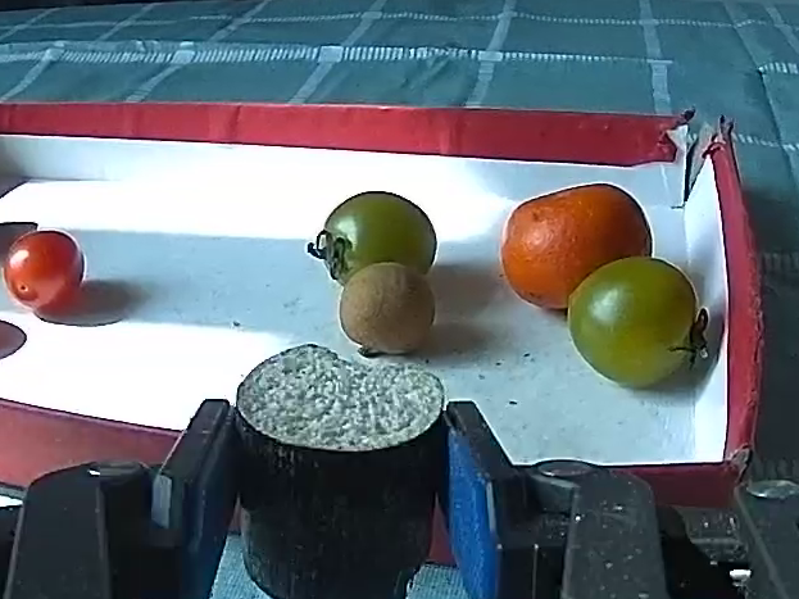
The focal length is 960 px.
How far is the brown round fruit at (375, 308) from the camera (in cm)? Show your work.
True span ≈ 2.7 cm
Edge pixels: (339, 308), (435, 308)
Apparent span = 435 − 339 = 96 px
Distance = focal length × true span / apparent span = 960 × 2.7 / 96 = 27.0 cm
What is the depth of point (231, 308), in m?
0.308
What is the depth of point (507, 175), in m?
0.358
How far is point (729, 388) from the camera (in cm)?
21.7
